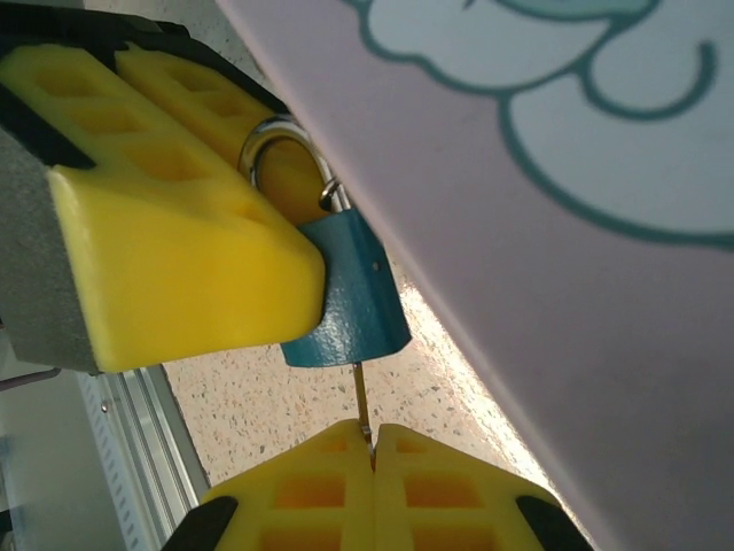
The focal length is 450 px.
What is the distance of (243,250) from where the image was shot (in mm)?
66

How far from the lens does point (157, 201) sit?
0.199 feet

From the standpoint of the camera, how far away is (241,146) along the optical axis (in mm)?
80

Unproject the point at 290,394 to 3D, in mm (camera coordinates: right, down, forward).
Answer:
(-38, 56, 222)

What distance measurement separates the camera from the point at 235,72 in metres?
0.103

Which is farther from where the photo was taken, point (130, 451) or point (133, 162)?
point (130, 451)

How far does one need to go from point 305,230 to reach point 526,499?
0.052m

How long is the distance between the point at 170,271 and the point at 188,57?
60 mm

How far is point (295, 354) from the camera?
3.18 inches

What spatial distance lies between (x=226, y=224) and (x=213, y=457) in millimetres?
248

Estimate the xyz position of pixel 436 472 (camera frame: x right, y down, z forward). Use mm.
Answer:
(11, 31, 71)

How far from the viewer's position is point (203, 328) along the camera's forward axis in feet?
0.232

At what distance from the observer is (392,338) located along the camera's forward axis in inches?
2.95

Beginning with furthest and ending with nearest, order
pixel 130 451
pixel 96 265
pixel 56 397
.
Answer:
pixel 56 397, pixel 130 451, pixel 96 265

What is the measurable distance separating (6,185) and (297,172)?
4.3cm

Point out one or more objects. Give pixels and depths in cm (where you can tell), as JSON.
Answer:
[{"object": "key", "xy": [361, 395]}, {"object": "padlock", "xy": [349, 304], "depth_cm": 7.4}, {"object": "tin", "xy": [551, 287]}]

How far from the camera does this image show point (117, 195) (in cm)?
5.8

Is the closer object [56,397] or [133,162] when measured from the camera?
[133,162]
